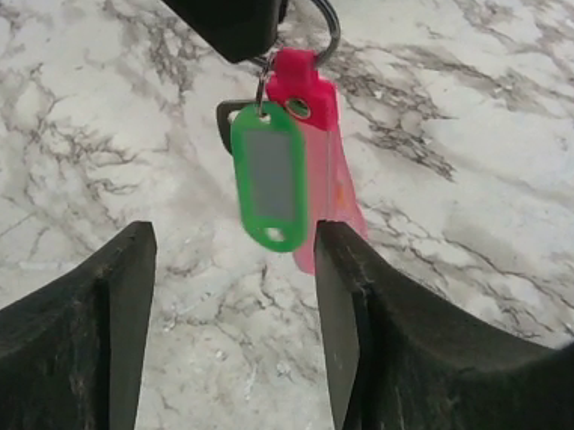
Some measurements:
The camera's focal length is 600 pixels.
From what you can see, is the green key too wide to fit between fingers opened to 10 mm? Reply YES or NO. -> YES
In camera terms, the target is the green key at pixel x=267, y=141: what left/right, up/down and forward/back move should the pink-red tag at pixel x=297, y=88 make to get there? Use mm. -> 8 mm to the left, 13 mm down, 11 mm forward
